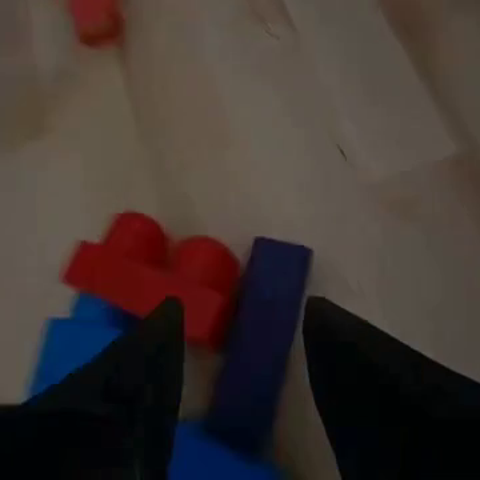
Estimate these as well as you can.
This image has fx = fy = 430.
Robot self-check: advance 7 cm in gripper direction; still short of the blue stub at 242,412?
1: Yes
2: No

2

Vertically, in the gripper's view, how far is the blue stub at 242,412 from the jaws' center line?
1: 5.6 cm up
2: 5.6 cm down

2

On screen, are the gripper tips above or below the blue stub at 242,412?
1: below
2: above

2

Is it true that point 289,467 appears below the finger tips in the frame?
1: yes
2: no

1

